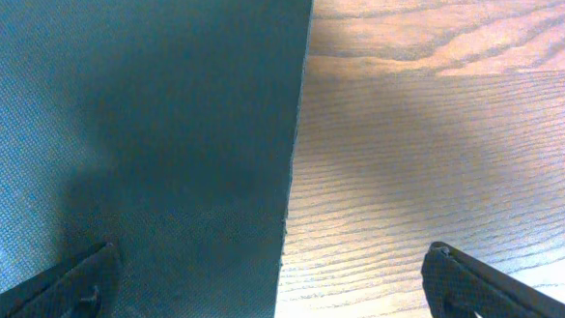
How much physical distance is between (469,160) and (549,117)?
88 millimetres

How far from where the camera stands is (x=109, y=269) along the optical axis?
0.091m

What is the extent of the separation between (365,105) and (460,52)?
0.097 meters

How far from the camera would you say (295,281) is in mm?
194

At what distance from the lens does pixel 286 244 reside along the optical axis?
0.643 ft

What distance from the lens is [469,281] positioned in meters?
0.077

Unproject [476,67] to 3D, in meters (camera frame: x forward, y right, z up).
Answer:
(0.251, 0.154, 0.073)

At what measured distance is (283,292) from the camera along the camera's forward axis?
19.2cm

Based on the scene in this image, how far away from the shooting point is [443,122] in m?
0.237

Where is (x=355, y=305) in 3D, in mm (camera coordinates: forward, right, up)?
(202, 46, -93)

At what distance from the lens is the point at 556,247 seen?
244mm

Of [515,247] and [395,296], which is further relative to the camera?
[515,247]

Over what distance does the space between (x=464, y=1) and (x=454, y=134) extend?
115 millimetres

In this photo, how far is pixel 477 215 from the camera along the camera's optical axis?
233mm

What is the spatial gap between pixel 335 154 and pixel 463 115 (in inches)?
4.32

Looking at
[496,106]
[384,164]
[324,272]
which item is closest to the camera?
[324,272]

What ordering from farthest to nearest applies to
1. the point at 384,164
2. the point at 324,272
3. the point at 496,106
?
the point at 496,106 > the point at 384,164 > the point at 324,272

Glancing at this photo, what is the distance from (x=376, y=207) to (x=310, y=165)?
5.3cm

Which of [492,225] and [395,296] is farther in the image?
[492,225]

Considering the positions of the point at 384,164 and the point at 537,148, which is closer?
the point at 384,164

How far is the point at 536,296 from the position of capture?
0.065m

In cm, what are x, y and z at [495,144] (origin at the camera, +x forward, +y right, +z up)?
(24.5, 16.4, 1.1)

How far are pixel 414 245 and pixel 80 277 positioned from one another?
20.1 centimetres
